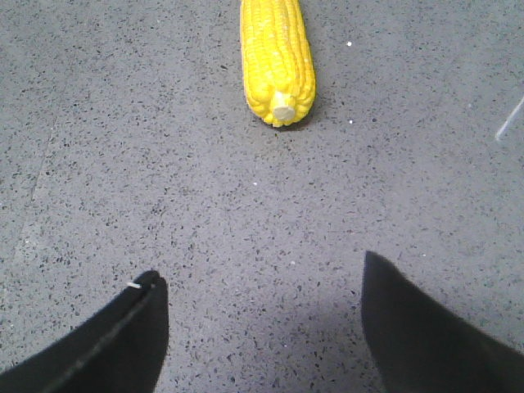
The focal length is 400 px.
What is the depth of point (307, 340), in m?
0.224
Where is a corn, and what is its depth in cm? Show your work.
Location: (277, 63)
Edge pixels: (242, 64), (311, 60)
Size in pixels = √((311 - 242)² + (64 - 60)²) = 69 px
Physical size ≈ 4.8 cm
Depth = focal length × physical size / size in pixels = 400 × 4.8 / 69 = 27.8 cm
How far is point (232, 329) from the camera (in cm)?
22.7
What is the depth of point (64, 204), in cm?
26.7
